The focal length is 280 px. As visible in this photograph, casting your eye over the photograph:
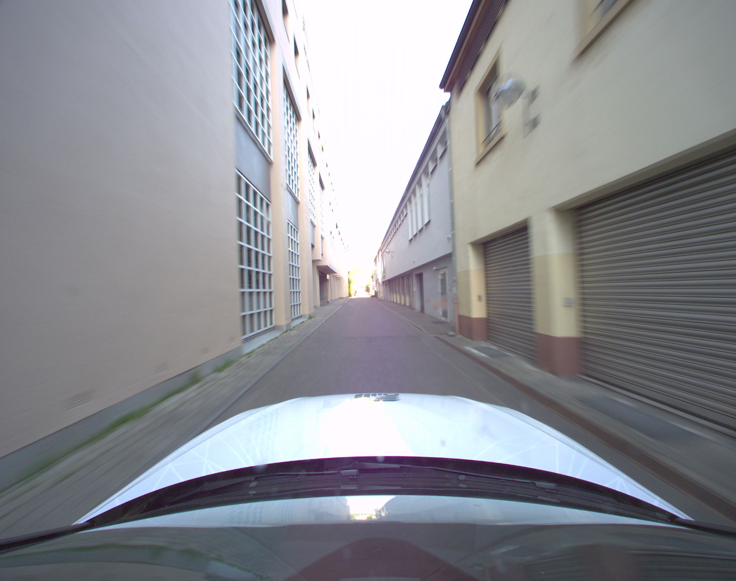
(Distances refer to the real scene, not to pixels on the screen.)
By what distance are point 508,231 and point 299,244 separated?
34.2 feet

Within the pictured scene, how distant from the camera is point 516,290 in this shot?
6.58m

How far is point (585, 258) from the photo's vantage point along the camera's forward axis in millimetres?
4585

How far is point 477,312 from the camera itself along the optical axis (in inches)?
321

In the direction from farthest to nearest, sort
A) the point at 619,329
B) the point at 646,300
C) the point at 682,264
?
the point at 619,329 → the point at 646,300 → the point at 682,264

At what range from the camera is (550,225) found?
189 inches

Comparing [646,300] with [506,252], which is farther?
[506,252]

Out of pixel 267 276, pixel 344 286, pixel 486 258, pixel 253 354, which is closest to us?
pixel 253 354

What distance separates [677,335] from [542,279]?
196 centimetres

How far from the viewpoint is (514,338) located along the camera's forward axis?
22.1 feet

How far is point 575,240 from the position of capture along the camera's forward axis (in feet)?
15.5

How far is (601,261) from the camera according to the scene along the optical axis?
4274 millimetres

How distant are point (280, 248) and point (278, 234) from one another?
496 millimetres

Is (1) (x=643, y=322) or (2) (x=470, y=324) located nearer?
(1) (x=643, y=322)

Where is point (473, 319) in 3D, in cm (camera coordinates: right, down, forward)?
(296, 88, 814)

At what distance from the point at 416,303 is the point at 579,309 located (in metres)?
12.5

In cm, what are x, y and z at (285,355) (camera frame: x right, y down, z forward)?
(-206, 154, 644)

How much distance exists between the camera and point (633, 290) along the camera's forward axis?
3.75m

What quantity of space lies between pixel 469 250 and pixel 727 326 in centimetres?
565

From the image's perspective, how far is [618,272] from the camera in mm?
4009

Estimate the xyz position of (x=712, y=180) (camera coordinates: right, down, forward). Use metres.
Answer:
(3.58, -1.13, 2.91)

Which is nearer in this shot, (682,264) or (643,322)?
(682,264)

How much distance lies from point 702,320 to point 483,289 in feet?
16.8
